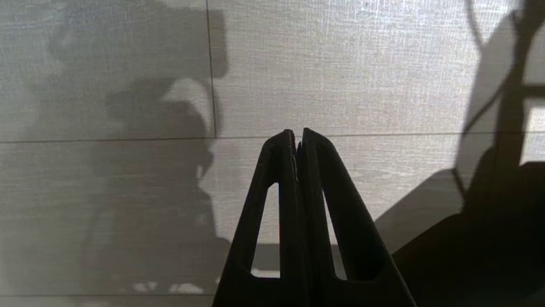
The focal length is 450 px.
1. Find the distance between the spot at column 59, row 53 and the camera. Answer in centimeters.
That's 41.6 centimeters.
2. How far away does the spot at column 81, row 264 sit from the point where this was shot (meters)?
Depth: 0.510 meters.
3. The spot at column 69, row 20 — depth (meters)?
About 0.405 meters from the camera.
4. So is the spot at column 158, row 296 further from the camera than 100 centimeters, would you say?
No
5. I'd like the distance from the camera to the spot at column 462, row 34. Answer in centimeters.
Looks like 41.3 centimeters.
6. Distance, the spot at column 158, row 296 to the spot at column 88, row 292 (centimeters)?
That's roughly 8.4 centimeters.
